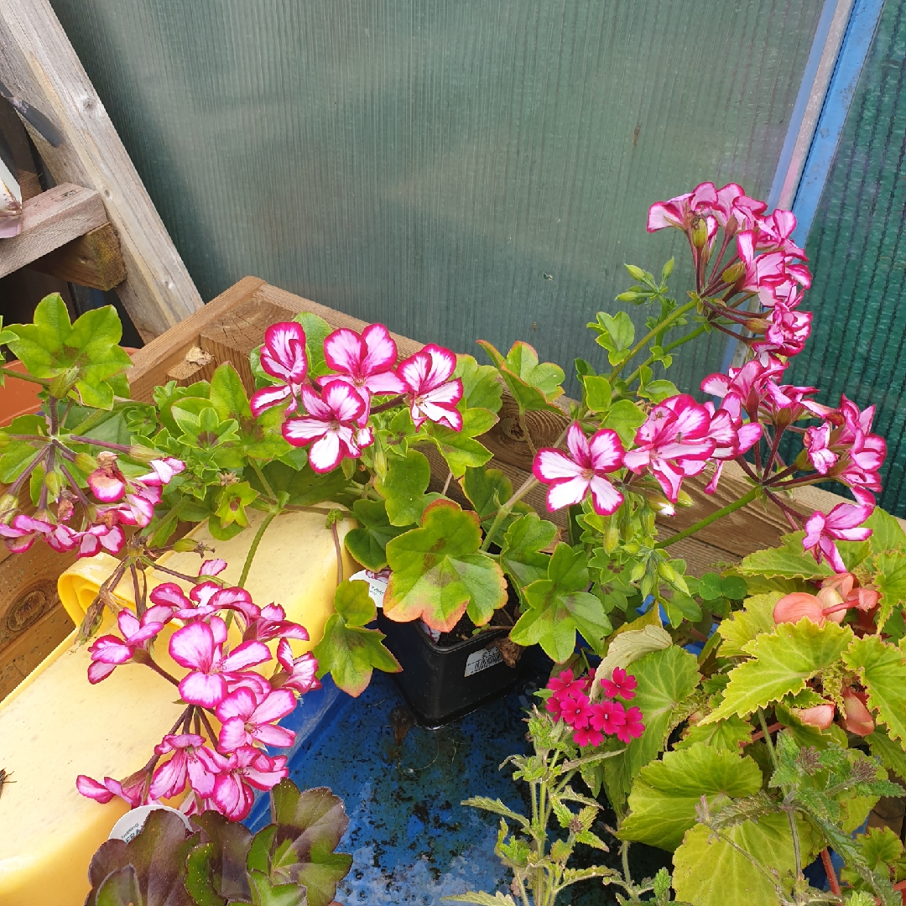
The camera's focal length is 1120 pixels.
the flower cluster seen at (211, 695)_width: 12.4 centimetres
